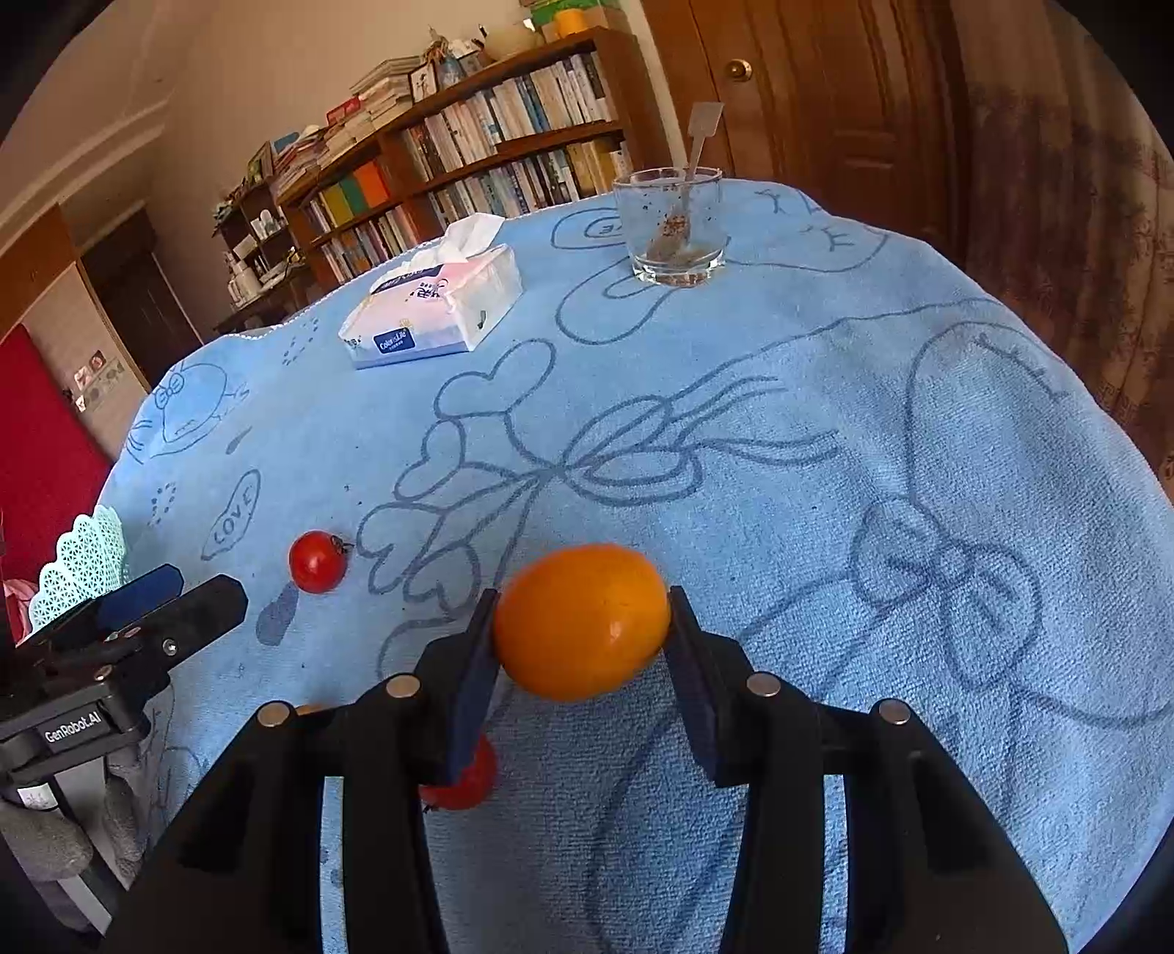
If the two objects were actually the same size, which would look smaller in the image, the tissue pack or the small orange near <580, 621>? -> the tissue pack
First claim: the small orange near <580, 621> is closer to the camera than the tissue pack. Second claim: the tissue pack is closer to the camera than the small orange near <580, 621>. Which should be rejected, the first claim or the second claim? -> the second claim
If a gradient fades the image to black at its bottom edge, which of the red tomato near <475, 783> or the small orange near <580, 621> would be dimmed more? -> the red tomato
